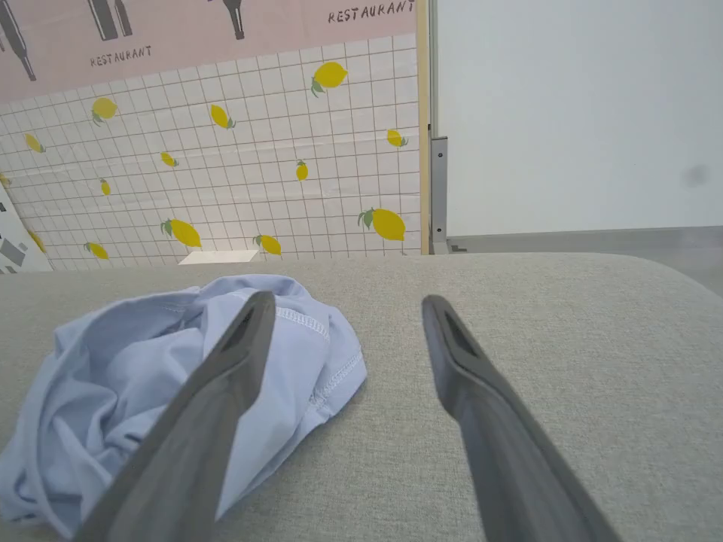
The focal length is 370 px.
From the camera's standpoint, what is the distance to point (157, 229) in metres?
0.985

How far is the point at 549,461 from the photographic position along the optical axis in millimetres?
63

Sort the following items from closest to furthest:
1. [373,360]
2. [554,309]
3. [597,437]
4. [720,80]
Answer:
1. [597,437]
2. [373,360]
3. [554,309]
4. [720,80]

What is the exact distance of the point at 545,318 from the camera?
336 mm

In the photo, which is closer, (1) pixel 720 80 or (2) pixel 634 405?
(2) pixel 634 405

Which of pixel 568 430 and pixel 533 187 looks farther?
pixel 533 187

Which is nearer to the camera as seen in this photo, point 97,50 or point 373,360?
point 373,360

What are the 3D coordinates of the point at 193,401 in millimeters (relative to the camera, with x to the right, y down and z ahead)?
(-33, 25, 70)

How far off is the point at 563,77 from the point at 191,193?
91.5 centimetres

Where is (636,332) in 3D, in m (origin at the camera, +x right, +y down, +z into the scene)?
(0.226, 0.051, 0.318)

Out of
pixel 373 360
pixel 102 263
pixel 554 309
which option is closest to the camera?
pixel 373 360

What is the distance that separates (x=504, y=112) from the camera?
0.892m

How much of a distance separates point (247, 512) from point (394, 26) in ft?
2.543

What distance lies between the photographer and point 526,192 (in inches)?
38.66

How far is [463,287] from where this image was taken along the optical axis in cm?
38.4

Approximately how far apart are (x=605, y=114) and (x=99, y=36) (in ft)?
3.746

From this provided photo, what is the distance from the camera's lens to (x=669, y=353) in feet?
0.975

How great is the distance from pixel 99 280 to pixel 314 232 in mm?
530

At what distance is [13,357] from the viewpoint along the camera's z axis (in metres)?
0.325

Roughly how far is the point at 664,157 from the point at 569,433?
37.74 inches

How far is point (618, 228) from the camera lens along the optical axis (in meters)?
1.002

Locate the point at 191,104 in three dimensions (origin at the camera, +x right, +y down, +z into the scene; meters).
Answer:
(-0.383, -0.377, 0.805)

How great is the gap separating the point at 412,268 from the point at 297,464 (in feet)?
0.822
